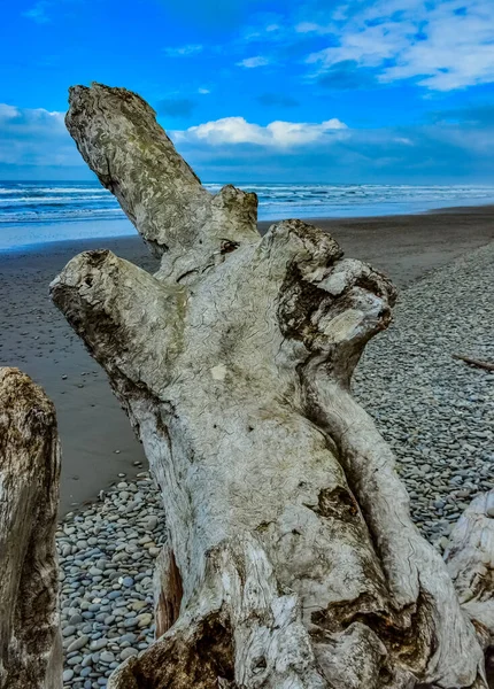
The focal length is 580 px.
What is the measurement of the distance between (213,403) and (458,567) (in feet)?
4.69

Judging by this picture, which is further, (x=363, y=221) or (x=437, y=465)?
(x=363, y=221)

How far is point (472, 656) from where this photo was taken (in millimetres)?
2119

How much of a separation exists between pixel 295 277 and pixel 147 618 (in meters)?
2.17

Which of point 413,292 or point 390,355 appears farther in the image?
point 413,292

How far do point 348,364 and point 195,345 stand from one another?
0.86 m

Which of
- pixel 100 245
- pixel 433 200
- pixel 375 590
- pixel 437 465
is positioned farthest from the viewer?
pixel 433 200

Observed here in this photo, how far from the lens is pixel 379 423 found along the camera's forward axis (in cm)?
585

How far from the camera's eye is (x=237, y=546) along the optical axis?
217 centimetres

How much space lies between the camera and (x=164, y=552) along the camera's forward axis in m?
2.95

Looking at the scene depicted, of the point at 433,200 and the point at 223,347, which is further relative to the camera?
the point at 433,200

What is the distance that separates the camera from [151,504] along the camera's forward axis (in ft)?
15.4

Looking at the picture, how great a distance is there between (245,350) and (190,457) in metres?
0.72

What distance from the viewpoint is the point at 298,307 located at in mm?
3271

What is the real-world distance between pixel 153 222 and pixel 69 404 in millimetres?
3211

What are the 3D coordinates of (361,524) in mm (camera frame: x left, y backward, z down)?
(-489, -2500, 770)

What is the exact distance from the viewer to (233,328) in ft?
10.7

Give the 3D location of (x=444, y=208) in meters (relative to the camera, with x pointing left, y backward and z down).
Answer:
(-14.92, -44.22, -10.31)

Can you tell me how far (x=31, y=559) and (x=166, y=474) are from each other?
1.26m

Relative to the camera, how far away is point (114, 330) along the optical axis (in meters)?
3.09

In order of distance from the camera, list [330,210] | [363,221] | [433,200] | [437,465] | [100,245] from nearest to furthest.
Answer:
[437,465]
[100,245]
[363,221]
[330,210]
[433,200]

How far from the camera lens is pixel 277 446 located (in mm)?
2691

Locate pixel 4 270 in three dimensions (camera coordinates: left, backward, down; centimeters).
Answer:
(632, -1519, -193)
